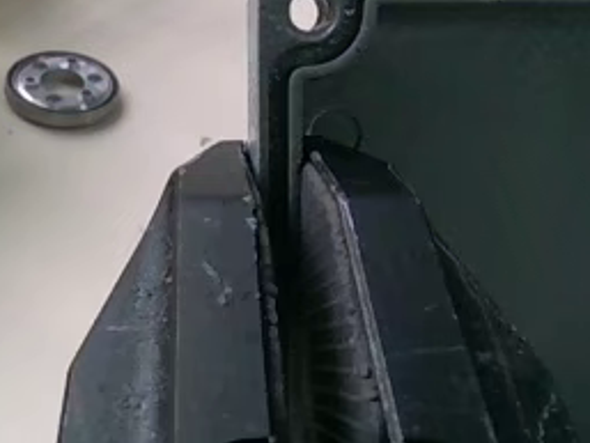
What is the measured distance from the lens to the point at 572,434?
0.067m

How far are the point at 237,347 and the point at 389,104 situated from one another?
47mm

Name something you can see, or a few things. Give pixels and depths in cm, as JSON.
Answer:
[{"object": "small metal disc", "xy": [60, 90], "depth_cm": 37.1}]

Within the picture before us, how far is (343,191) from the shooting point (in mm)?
80

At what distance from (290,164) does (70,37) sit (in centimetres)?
34.6

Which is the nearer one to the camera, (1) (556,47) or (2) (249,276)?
(2) (249,276)

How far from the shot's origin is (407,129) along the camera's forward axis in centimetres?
10.6

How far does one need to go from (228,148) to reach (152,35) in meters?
0.353

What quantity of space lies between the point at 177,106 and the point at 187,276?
328 millimetres

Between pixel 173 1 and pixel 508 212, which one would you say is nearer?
pixel 508 212

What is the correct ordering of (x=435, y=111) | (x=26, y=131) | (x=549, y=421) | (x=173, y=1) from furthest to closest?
(x=173, y=1)
(x=26, y=131)
(x=435, y=111)
(x=549, y=421)

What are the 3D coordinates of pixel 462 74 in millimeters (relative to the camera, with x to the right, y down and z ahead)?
(19, -17, 106)

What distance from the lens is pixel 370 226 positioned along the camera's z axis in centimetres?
7.6

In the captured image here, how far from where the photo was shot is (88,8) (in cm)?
43.4

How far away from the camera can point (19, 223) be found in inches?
12.63

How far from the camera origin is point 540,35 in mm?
107

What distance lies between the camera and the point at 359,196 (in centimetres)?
7.9

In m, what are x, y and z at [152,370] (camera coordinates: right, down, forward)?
(-0.010, 0.011, 0.066)
